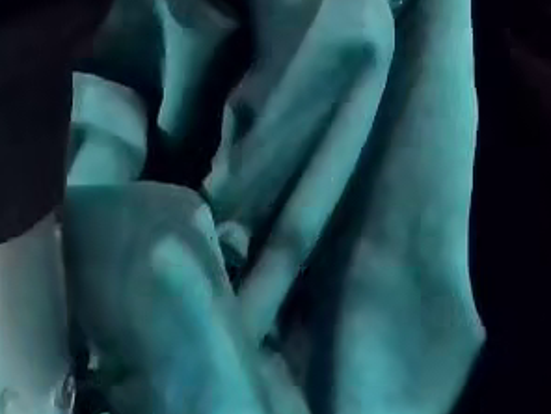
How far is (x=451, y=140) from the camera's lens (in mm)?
109

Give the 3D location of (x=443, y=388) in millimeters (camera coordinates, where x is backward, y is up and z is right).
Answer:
(-105, -29, 27)

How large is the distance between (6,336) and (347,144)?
6.5cm

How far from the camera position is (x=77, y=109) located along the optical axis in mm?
107

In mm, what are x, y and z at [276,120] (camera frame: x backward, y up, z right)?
(-102, 16, 0)

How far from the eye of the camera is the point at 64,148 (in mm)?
64

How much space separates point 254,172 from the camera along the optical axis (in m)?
0.103

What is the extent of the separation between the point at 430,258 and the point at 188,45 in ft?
0.196

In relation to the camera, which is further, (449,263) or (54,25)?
(449,263)

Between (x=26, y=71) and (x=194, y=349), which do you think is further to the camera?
(x=194, y=349)

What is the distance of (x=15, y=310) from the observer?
0.068 metres

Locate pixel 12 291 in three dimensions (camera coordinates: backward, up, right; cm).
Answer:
(-6.7, -1.1, -3.2)

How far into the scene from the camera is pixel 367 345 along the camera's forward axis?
10.4 cm

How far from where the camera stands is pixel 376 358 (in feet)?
0.341

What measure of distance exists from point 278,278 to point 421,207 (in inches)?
1.12

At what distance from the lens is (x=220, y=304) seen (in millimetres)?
92

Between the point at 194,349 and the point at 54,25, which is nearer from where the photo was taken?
the point at 54,25

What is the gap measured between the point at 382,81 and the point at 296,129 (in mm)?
18

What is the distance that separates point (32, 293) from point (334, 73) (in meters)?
0.064

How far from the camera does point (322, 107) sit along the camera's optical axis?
10.3cm

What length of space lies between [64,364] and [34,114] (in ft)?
0.129
